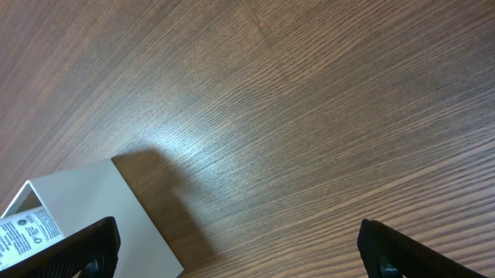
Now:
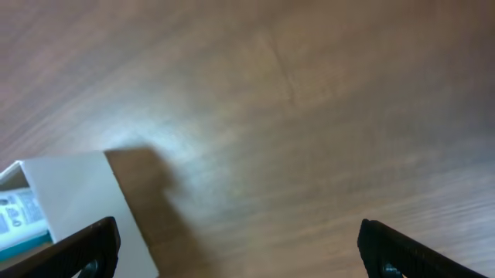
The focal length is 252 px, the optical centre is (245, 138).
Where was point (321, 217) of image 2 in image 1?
[332, 197]
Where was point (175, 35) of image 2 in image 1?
[156, 30]
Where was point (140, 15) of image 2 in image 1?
[119, 16]
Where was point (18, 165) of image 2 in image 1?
[29, 185]
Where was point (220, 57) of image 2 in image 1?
[203, 44]
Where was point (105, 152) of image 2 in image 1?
[113, 159]
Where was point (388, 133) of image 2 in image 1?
[395, 96]
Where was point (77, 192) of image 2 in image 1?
[89, 202]
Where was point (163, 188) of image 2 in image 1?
[172, 186]
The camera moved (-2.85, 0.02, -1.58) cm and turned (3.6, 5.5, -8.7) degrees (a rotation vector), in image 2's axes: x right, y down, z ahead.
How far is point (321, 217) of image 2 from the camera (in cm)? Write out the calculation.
Match in image 1: (332, 197)
Lens distortion: small
With the camera's turn undone = (332, 197) rotated by (-3.6, -5.5, 8.7) degrees = (296, 223)
Disparity in x = 296 - 321 = -25 px
Pixels from centre = 296 - 245 = 51 px
Depth = (focal length * move right - pixels from centre * move ahead) / disparity = (252 * (-2.85) - 51 * (-1.58)) / (-25) = (-718.2 - (-80.58)) / (-25) = -637.62 / (-25) = 25.5 cm
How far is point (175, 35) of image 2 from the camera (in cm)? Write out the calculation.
Match in image 1: (156, 30)
Lens distortion: small
With the camera's turn undone = (156, 30) rotated by (-3.6, -5.5, 8.7) degrees = (147, 31)
Disparity in x = 147 - 175 = -28 px
Pixels from centre = 147 - 245 = -98 px
Depth = (focal length * move right - pixels from centre * move ahead) / disparity = (252 * (-2.85) - (-98) * (-1.58)) / (-28) = (-718.2 - 154.84) / (-28) = -873.04 / (-28) = 31.2 cm
